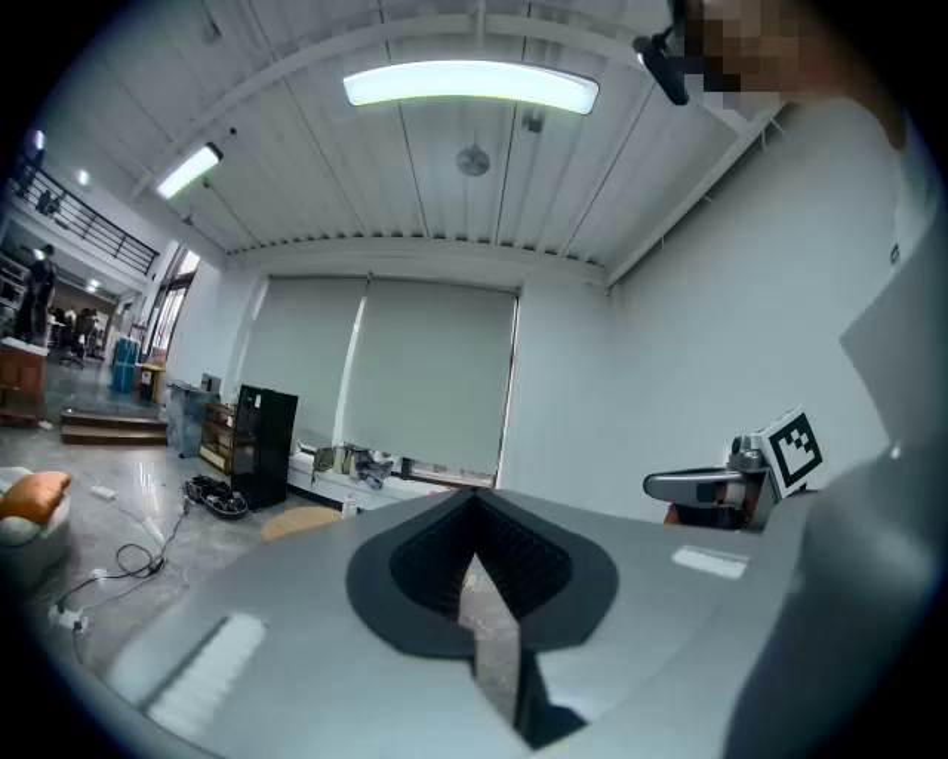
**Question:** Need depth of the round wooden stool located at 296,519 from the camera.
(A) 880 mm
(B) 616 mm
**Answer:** A

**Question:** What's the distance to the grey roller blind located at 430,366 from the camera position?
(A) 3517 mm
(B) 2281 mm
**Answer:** B

